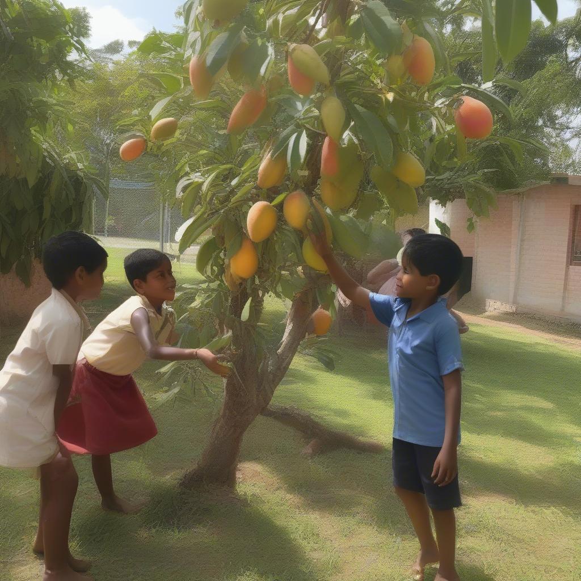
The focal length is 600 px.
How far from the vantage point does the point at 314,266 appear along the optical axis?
5.38 ft

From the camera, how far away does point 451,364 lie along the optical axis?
170 cm

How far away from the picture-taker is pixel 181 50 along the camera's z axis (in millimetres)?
1769

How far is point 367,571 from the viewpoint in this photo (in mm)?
1920

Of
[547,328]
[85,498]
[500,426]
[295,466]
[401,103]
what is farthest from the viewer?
[547,328]

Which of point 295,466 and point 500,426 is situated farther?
point 500,426

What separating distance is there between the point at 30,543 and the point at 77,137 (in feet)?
21.8

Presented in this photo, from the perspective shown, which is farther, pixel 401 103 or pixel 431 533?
pixel 431 533

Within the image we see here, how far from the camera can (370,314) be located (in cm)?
374

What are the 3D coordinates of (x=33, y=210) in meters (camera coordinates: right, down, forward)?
(-1.95, -0.61, 4.60)

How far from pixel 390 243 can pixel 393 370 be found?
39 cm

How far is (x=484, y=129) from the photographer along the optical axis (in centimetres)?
141

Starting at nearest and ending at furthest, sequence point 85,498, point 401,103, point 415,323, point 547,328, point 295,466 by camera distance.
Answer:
1. point 401,103
2. point 415,323
3. point 85,498
4. point 295,466
5. point 547,328

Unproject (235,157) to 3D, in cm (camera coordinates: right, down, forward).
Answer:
(-18, -43, 194)

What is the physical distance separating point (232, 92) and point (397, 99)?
1.82 ft

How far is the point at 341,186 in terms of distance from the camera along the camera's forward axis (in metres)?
1.48

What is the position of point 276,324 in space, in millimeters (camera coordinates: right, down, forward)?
(-91, 215, 3785)

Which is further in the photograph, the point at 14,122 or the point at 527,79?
the point at 527,79

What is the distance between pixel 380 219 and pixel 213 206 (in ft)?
2.33

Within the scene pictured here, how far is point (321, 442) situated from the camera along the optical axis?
290 centimetres

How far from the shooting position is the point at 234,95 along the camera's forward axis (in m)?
1.75

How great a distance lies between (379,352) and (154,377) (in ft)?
7.78

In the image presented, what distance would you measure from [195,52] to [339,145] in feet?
1.25
